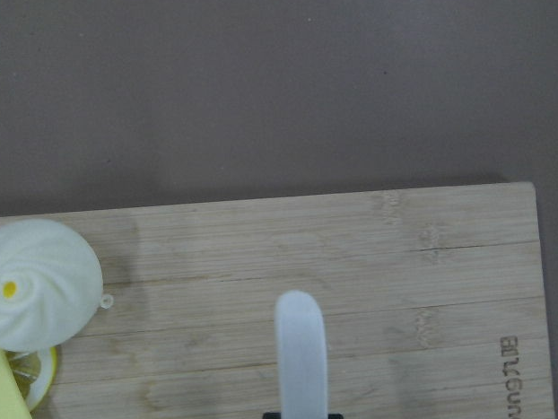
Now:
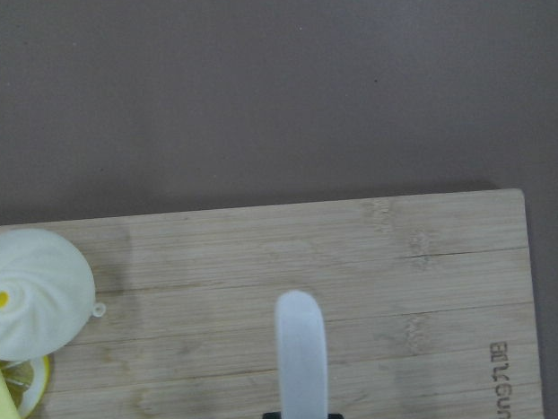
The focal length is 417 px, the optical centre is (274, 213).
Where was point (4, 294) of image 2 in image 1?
[11, 284]
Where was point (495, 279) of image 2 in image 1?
[506, 273]
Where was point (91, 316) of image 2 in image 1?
[99, 307]
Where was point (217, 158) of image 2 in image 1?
[225, 150]
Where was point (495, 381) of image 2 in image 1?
[505, 376]
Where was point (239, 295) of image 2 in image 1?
[248, 288]
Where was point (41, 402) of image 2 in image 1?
[48, 394]
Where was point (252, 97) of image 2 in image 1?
[260, 88]
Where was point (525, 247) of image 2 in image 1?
[536, 240]
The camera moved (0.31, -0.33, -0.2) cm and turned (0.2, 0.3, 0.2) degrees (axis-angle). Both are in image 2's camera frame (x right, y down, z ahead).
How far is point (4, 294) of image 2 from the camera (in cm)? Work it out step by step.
Same point in image 1: (11, 284)
Lens distortion: small
Without the rotation = (11, 284) rotated by (-0.2, -0.3, -0.2) degrees = (8, 287)
Disparity in y = 287 - 294 = -7 px, too small to triangulate
Depth: about 17.2 cm
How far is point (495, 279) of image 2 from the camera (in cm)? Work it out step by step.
Same point in image 1: (506, 273)
Lens distortion: small
Without the rotation = (506, 273) rotated by (-0.2, -0.3, -0.2) degrees = (503, 274)
Disparity in x = 503 - 495 = 8 px, too small to triangulate
Depth: about 23.2 cm
